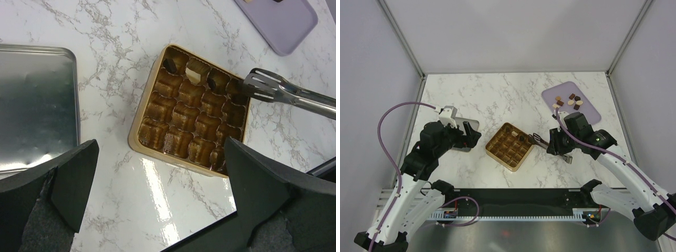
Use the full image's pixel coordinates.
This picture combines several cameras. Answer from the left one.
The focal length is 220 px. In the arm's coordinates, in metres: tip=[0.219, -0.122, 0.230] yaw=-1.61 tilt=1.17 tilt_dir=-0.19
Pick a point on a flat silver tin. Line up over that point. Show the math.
Flat silver tin: at (25, 107)
Going straight down, the gripper lands at: (115, 162)
Error right in the image ~ -0.134 m
Error up in the image ~ 0.076 m
Image right, in the arm's axes = (cos(yaw), sin(yaw)) = (cos(-1.61), sin(-1.61)) = (-0.039, -0.999)
Image up, in the arm's axes = (-sin(yaw), cos(yaw)) = (0.999, -0.039)
Move = error right * image right + error up * image up = -0.134 * (-0.039, -0.999) + 0.076 * (0.999, -0.039) = (0.081, 0.131) m
Goal = tip + move = (0.219, -0.122) + (0.081, 0.131) = (0.300, 0.009) m
Length of the move = sqrt(0.081**2 + 0.131**2) = 0.154 m
Lined up before the move (within 0.02 m)? 0.154 >= 0.02, so no
